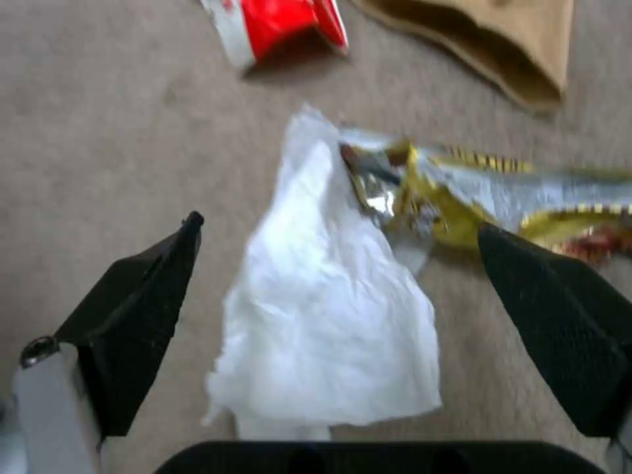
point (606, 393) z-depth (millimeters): 71
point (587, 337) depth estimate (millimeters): 75
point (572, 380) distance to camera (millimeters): 80
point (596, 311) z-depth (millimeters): 76
